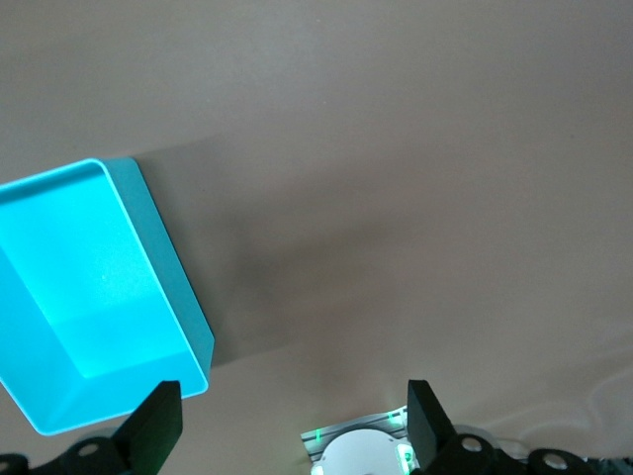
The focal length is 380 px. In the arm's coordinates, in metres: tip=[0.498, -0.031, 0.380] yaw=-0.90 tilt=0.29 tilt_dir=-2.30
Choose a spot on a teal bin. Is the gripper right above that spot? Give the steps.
Teal bin: at (167, 267)
Spot straight below the gripper: (296, 184)
Offset right in the picture: about -0.171 m
Offset up in the picture: about -0.092 m
Picture right, in the arm's axes = (cos(yaw), sin(yaw)) = (cos(-0.90), sin(-0.90)) = (0.622, -0.783)
Picture up, in the arm's axes = (-sin(yaw), cos(yaw)) = (0.783, 0.622)
Move = offset right * picture right + offset up * picture up = -0.171 * (0.622, -0.783) + (-0.092) * (0.783, 0.622) = (-0.178, 0.077) m
Target = tip + move = (0.498, -0.031) + (-0.178, 0.077) = (0.320, 0.046) m
Distance to move = sqrt((-0.178)^2 + 0.077^2) = 0.194 m
Lined up (within 0.02 m)? 0.194 >= 0.02, so no
